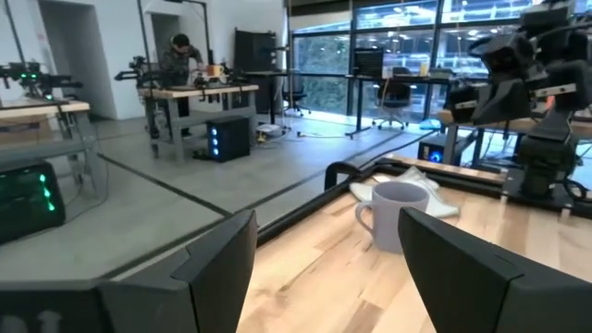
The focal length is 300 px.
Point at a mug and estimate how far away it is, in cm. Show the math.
Location: (389, 191)
Opposite edges: (373, 240), (405, 182)
Size in pixels = sqrt((405 - 373)**2 + (240 - 182)**2) = 66 px
True size ~ 11.5 cm
Distance from the camera = focal length * true size / size in pixels = 300 * 11.5 / 66 = 52.3 cm
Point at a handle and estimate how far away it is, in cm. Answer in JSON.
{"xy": [366, 203], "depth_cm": 50.3}
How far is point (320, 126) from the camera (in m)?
5.068
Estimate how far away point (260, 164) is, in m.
3.369
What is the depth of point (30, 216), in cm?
205.3
